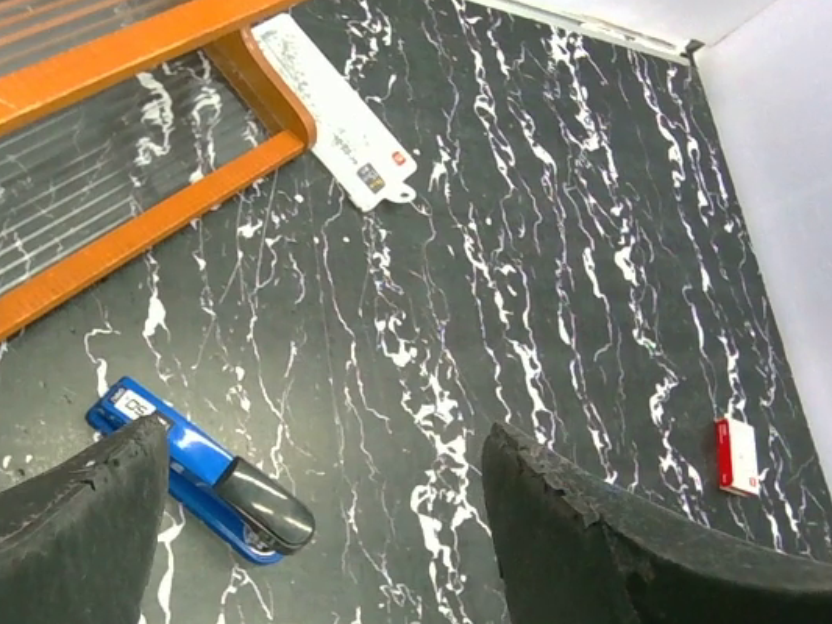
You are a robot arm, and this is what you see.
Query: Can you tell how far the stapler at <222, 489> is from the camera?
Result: 38 cm
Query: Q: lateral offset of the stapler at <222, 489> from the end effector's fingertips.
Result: 6 cm to the left
